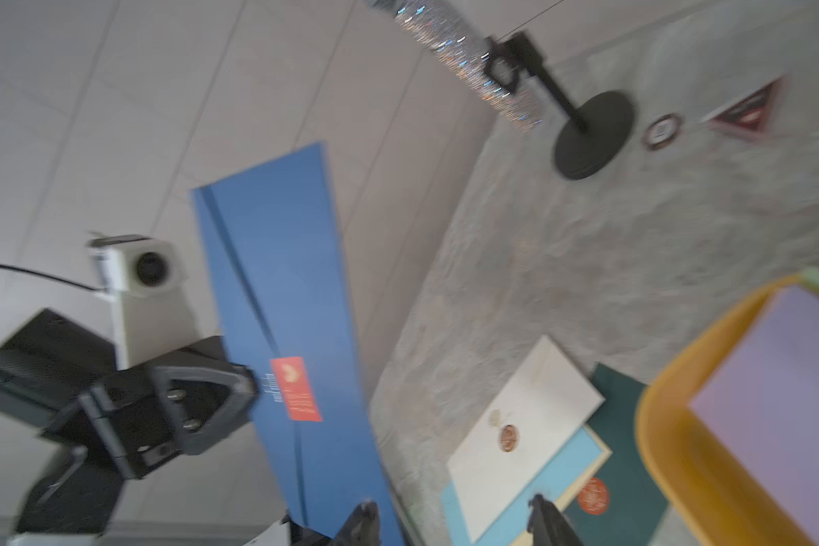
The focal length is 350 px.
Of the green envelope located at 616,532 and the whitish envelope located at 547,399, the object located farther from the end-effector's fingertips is the whitish envelope.
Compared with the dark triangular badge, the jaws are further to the left in the image.
